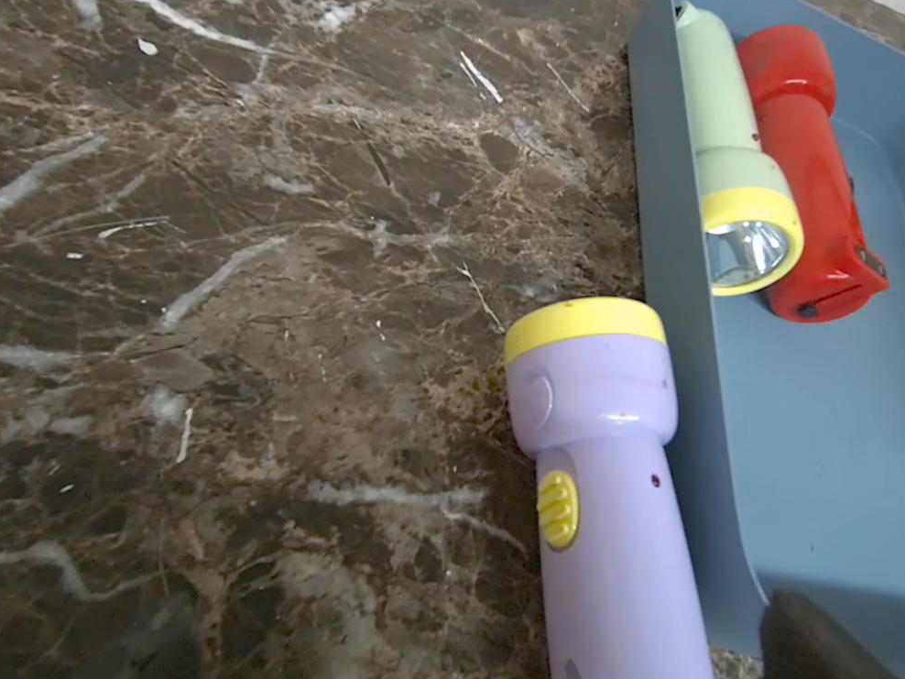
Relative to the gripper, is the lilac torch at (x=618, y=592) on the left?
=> No
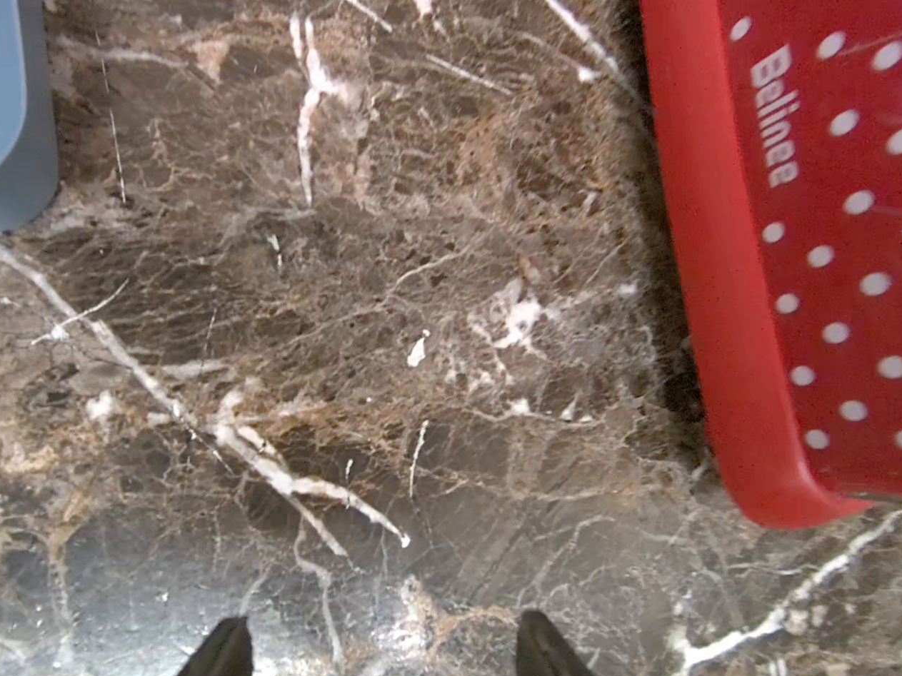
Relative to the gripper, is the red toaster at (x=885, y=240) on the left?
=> No
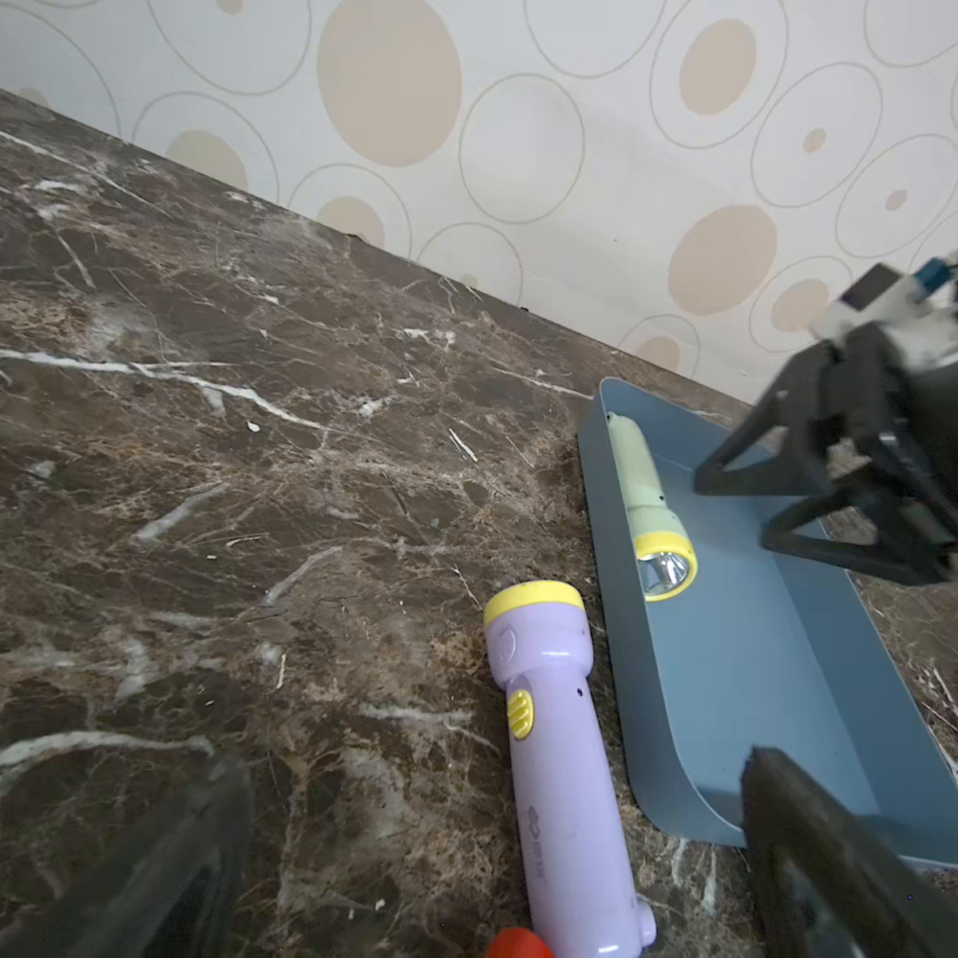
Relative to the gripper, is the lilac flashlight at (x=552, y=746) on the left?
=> No
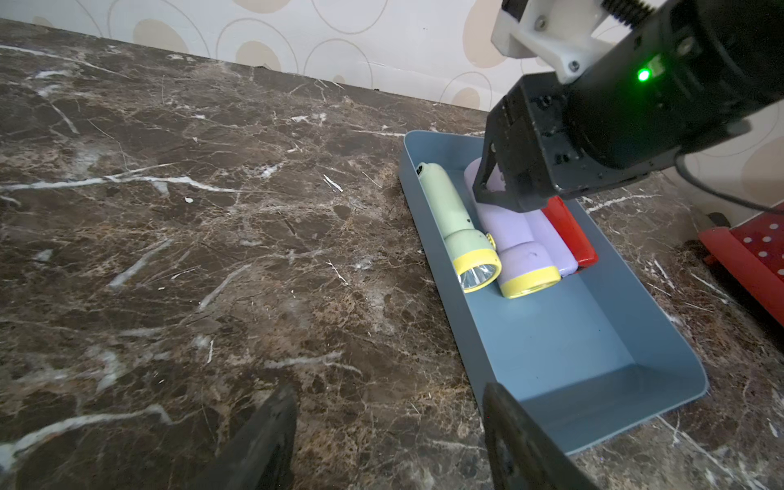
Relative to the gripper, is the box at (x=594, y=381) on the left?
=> No
